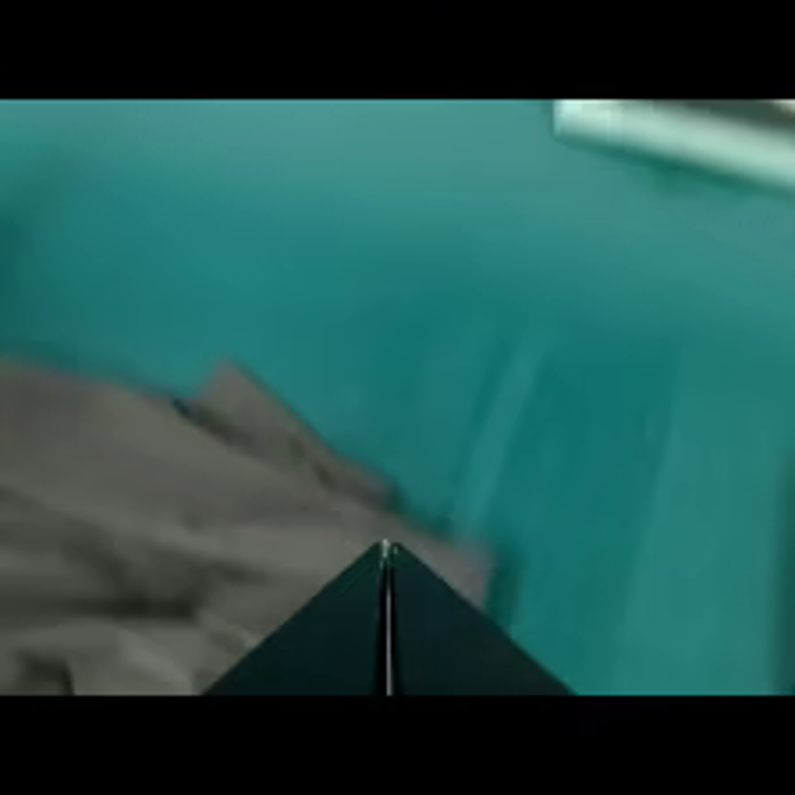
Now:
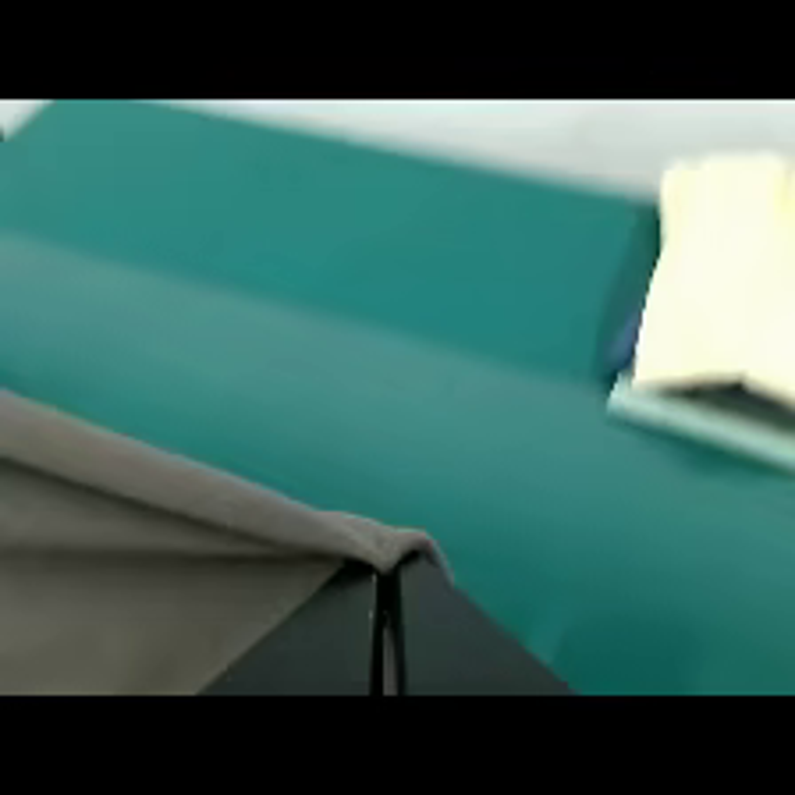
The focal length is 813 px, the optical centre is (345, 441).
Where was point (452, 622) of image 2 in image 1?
on the gripper
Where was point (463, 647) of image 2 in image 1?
on the gripper
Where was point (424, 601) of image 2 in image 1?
on the gripper
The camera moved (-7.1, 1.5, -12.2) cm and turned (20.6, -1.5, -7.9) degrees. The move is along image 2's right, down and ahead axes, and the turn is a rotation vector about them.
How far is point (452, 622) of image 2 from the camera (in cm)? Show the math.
Match in image 1: it moves with the camera, so can't triangulate
Depth ≈ 12.6 cm
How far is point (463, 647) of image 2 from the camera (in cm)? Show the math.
Match in image 1: it moves with the camera, so can't triangulate
Depth ≈ 11.7 cm
